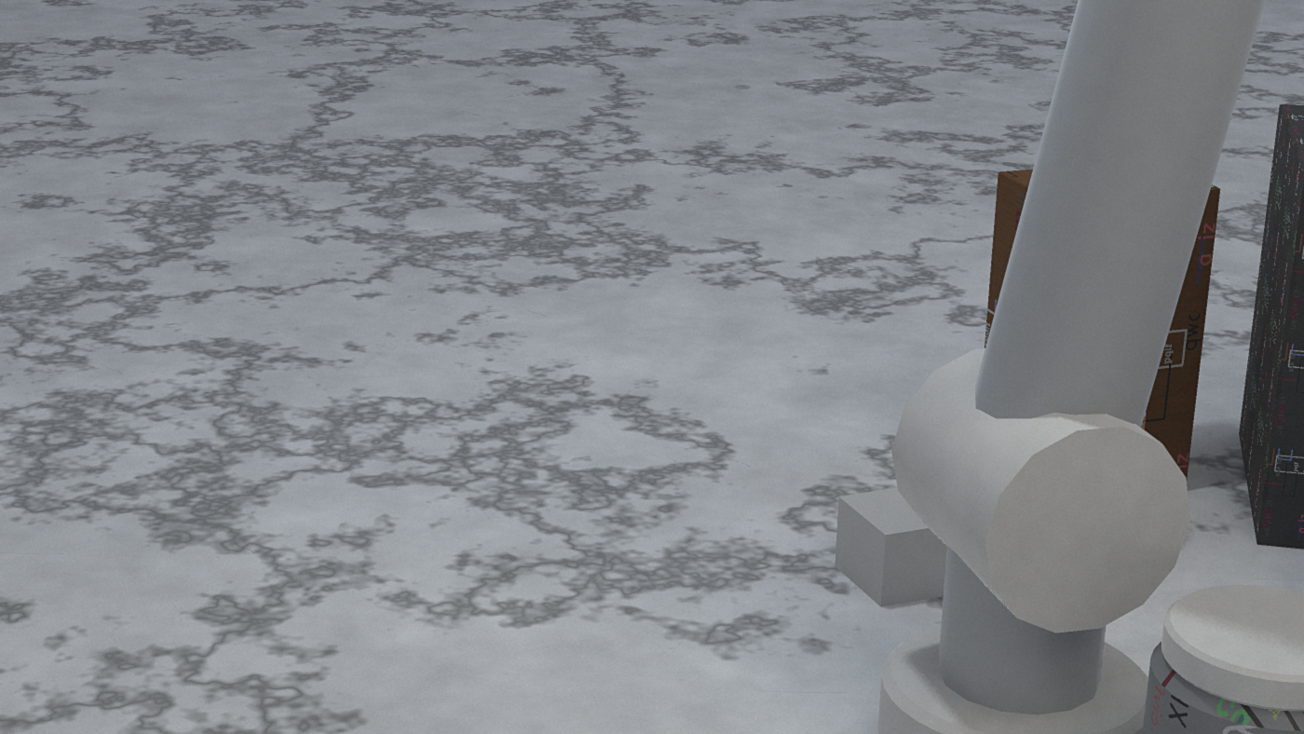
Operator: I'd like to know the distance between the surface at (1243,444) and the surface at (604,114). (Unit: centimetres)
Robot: 94cm
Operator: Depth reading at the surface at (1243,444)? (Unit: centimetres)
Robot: 126cm
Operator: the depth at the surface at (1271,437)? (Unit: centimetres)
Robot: 112cm
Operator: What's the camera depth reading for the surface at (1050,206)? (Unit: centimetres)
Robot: 84cm
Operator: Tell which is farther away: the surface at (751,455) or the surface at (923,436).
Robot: The surface at (751,455)
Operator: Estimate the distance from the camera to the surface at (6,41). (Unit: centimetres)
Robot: 232cm
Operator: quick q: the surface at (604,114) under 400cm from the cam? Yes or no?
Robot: Yes
